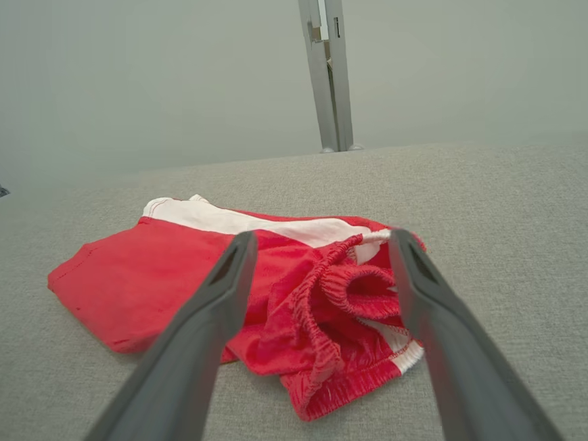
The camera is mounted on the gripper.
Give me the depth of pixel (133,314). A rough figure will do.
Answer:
about 24 cm
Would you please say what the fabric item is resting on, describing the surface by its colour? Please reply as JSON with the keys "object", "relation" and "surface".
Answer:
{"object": "fabric item", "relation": "on", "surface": "grey surface"}
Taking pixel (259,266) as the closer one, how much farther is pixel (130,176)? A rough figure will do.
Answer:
about 28 cm
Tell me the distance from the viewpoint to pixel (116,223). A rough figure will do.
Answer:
about 40 cm
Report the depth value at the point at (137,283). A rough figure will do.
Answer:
about 27 cm
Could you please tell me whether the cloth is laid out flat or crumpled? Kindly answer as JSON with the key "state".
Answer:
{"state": "crumpled"}
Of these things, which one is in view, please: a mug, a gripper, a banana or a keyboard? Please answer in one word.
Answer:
Gripper
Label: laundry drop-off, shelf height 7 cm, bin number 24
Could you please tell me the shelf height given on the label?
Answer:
The shelf height on the label is 7 cm.
